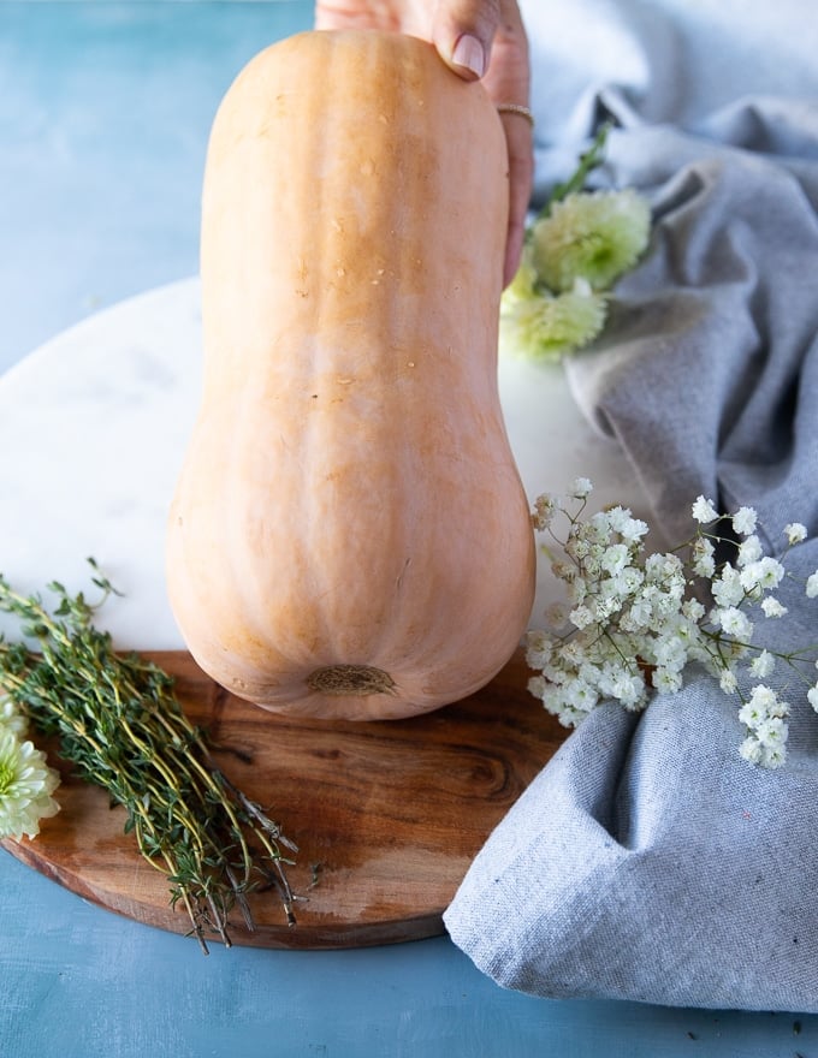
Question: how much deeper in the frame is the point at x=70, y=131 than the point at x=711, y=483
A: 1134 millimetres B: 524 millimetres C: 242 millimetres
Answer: C

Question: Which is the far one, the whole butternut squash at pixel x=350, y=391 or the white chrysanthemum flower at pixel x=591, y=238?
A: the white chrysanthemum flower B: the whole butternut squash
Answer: A

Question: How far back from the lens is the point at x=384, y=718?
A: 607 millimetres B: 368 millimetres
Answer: A

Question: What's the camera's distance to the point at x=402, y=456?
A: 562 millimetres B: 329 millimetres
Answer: A

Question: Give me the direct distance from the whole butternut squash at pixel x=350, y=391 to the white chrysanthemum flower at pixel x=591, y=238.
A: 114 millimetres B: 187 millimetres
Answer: B

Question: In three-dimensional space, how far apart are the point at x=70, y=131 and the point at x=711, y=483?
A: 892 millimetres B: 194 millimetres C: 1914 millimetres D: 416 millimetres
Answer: D

